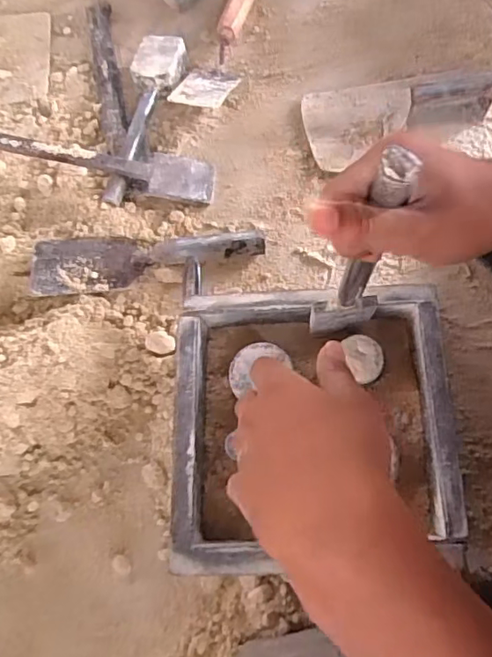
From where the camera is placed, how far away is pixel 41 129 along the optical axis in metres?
0.72

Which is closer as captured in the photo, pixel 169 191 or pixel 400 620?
pixel 400 620

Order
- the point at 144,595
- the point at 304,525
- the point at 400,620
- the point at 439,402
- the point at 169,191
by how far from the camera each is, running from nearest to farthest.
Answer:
the point at 400,620 < the point at 304,525 < the point at 439,402 < the point at 144,595 < the point at 169,191

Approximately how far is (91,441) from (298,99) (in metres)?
0.50

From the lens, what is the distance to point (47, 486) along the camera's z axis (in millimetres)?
611

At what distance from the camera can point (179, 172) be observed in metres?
0.67

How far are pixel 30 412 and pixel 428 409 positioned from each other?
0.41 m

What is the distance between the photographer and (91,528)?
1.980ft

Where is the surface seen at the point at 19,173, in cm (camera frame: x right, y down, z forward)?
(-29.0, -20.2, 70.6)

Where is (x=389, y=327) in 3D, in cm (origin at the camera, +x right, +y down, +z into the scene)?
(14.6, -0.3, 54.7)

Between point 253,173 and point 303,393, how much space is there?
46.6cm

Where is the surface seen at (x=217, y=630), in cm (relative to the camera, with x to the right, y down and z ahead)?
(-2.6, 29.1, 55.9)

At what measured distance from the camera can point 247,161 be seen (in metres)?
0.69

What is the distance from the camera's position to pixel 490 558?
55.3 centimetres

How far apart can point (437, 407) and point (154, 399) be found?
30.6cm

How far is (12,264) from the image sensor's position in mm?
661

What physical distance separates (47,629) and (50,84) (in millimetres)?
658

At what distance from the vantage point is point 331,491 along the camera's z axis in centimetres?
22.2

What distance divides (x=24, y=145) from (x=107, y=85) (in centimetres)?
16.9

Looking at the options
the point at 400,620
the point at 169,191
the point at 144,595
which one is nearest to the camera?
the point at 400,620

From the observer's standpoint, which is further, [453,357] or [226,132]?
[226,132]

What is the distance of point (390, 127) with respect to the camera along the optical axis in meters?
0.67

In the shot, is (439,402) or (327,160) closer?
(439,402)
